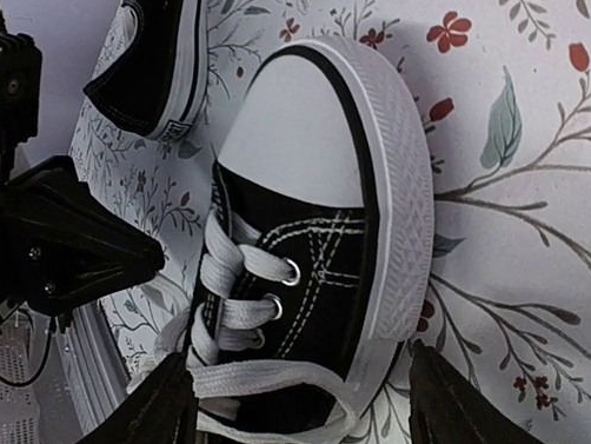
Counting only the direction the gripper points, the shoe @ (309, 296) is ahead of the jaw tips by 0.9 inches.
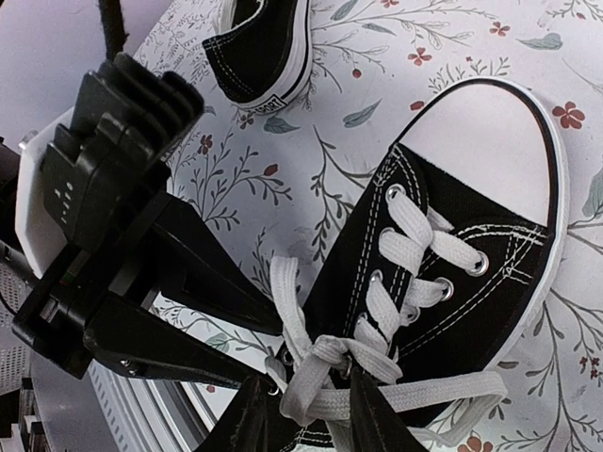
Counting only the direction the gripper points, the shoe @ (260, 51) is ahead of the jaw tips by 5.8 inches.
